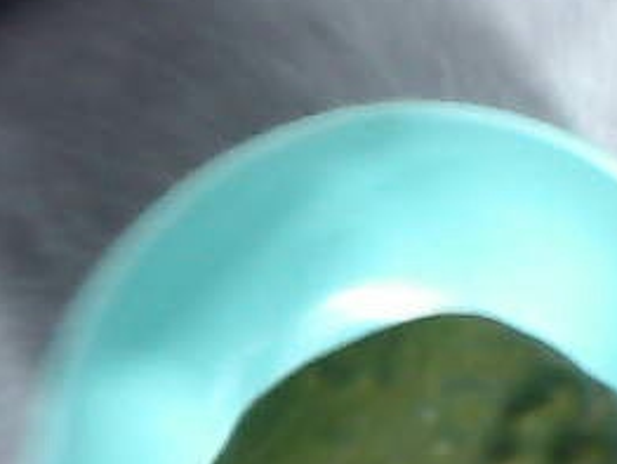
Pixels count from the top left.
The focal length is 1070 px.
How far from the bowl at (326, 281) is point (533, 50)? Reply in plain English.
Around 7.2 centimetres.
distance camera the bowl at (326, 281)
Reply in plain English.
Close to 21.7 centimetres.
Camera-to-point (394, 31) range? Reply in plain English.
About 23.5 centimetres from the camera.
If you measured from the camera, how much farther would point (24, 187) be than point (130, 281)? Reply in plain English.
I'd say 4.6 centimetres.
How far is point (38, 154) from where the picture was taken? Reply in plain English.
It's roughly 23.0 centimetres from the lens.
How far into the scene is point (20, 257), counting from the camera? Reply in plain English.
Close to 23.0 centimetres.
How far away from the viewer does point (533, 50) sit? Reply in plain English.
The depth is 23.7 centimetres.
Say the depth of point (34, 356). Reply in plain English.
Maybe 22.9 centimetres.
